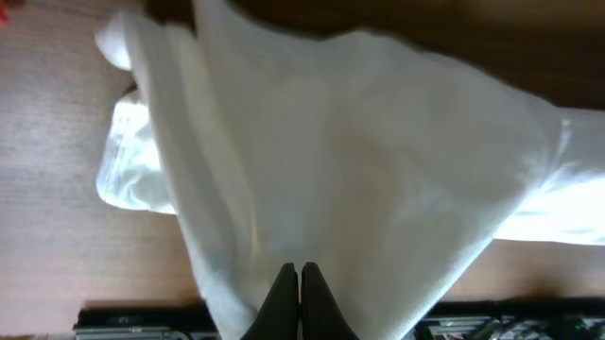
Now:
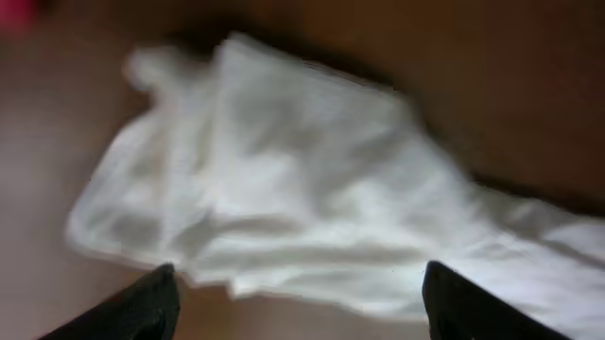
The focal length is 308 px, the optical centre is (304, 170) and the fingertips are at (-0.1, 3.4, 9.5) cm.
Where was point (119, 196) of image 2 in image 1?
[134, 157]
